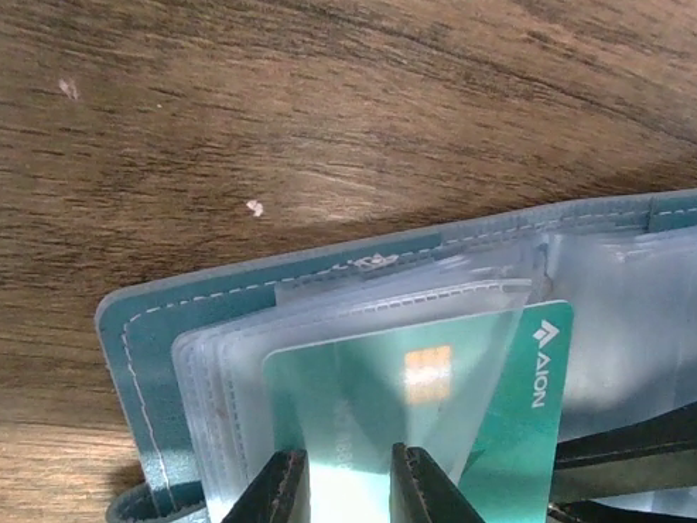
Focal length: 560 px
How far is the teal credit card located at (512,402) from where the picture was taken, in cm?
10.1 cm from the camera.

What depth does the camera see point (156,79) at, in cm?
Around 7.6 cm.

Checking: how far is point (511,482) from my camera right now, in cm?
Point (511,482) sits about 11.0 cm away.

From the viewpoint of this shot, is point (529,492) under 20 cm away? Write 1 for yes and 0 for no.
1

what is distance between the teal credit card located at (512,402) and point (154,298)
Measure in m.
Around 0.065 m.

